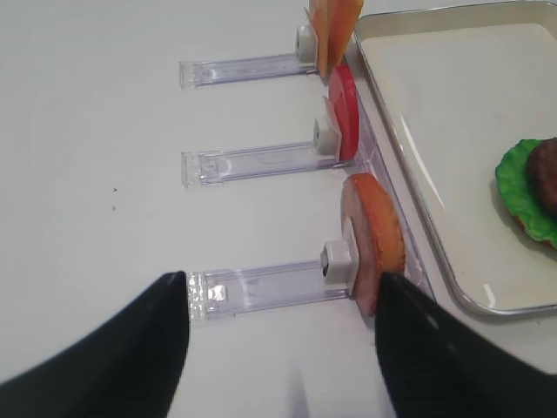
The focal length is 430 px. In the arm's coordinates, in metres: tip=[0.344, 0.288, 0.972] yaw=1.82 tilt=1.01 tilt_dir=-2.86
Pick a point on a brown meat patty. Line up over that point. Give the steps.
Brown meat patty: at (542, 160)
Going straight down, the gripper lands at: (297, 412)
Offset right in the picture ~ 0.195 m
Offset up in the picture ~ 0.161 m
Picture right, in the arm's axes = (cos(yaw), sin(yaw)) = (cos(1.82), sin(1.82)) = (-0.247, 0.969)
Picture up, in the arm's axes = (-sin(yaw), cos(yaw)) = (-0.969, -0.247)
Move = offset right * picture right + offset up * picture up = 0.195 * (-0.247, 0.969) + 0.161 * (-0.969, -0.247) = (-0.204, 0.149) m
Goal = tip + move = (0.344, 0.288) + (-0.204, 0.149) = (0.140, 0.437) m
Distance to move = sqrt((-0.204)**2 + 0.149**2) = 0.253 m
Lined up to begin with (within 0.02 m)? 0.253 >= 0.02, so no
